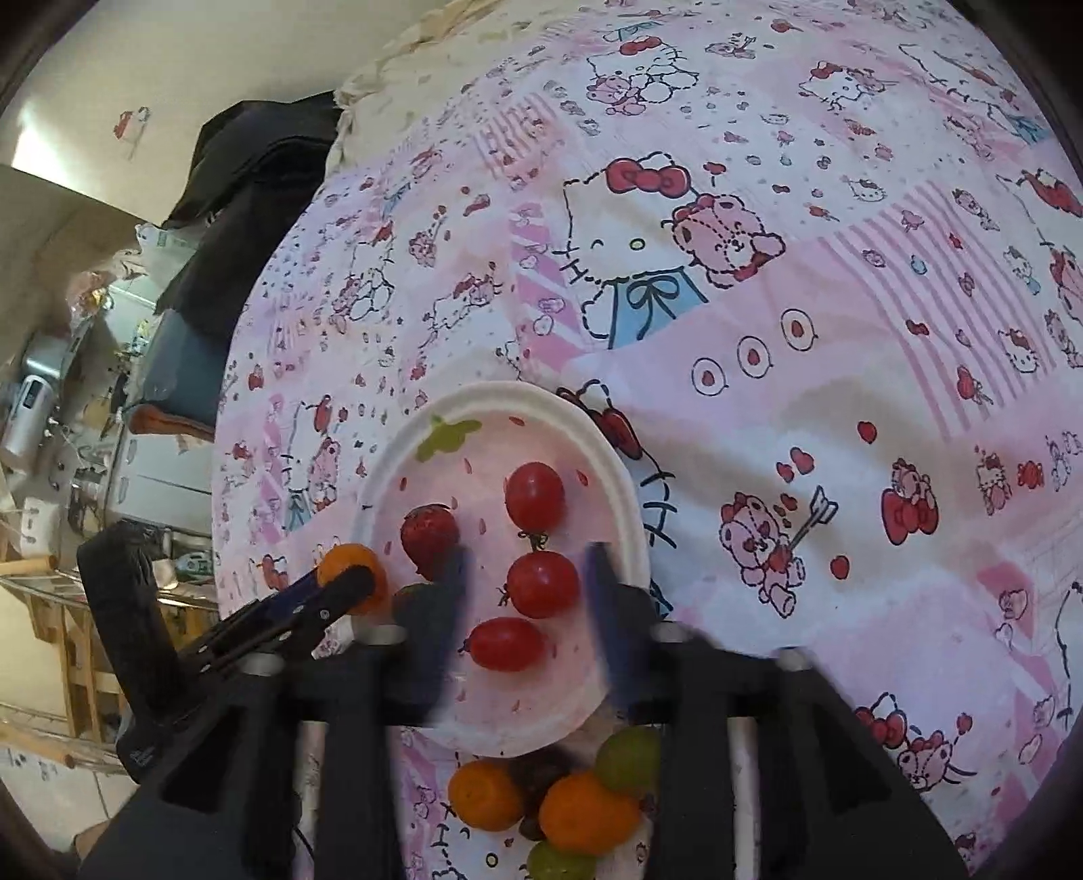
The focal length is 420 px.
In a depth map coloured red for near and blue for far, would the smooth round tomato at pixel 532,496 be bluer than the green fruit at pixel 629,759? yes
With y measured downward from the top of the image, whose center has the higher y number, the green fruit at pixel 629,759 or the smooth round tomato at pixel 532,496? the green fruit
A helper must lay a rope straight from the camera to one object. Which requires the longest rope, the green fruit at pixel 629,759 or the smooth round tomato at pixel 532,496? the smooth round tomato
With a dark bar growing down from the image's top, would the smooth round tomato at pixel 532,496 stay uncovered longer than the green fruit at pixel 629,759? no
